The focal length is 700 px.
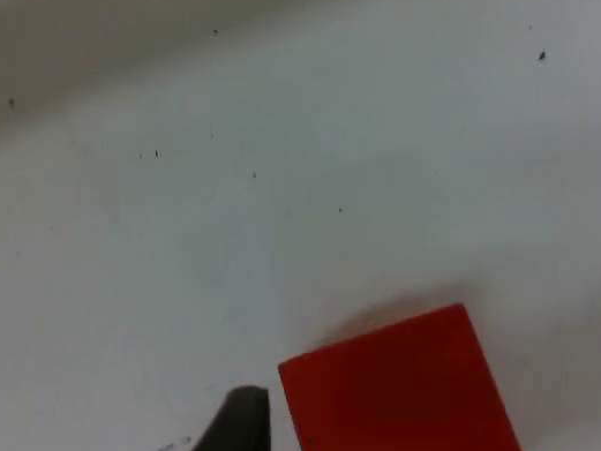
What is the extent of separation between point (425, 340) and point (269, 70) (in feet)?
0.40

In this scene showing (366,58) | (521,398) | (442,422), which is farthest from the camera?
(366,58)

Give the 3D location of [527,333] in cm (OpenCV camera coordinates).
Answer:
(7.3, 3.5, 22.6)

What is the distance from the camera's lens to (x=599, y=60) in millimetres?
250

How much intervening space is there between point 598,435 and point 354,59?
14.8 cm

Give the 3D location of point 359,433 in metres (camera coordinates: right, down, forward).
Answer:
(0.015, 0.052, 0.173)

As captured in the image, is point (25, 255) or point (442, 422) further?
point (25, 255)

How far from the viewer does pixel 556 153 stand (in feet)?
0.79

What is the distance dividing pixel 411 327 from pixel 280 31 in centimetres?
12.8

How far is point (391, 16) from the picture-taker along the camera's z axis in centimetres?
25.7

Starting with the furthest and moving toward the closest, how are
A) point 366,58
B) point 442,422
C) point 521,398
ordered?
point 366,58
point 521,398
point 442,422

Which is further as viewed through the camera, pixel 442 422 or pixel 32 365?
pixel 32 365

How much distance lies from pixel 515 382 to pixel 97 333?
13.5 cm

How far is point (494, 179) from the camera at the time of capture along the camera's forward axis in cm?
23.9

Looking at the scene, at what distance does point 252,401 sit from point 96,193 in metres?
0.15

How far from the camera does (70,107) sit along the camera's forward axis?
0.25 meters

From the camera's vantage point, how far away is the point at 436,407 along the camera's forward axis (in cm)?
17.4

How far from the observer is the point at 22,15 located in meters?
0.26

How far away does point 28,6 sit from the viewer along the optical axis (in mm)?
260

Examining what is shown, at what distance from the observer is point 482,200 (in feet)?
0.78

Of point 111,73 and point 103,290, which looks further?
point 111,73

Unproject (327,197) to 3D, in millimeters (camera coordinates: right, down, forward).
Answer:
(9, -9, 240)

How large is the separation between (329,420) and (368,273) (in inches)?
2.69
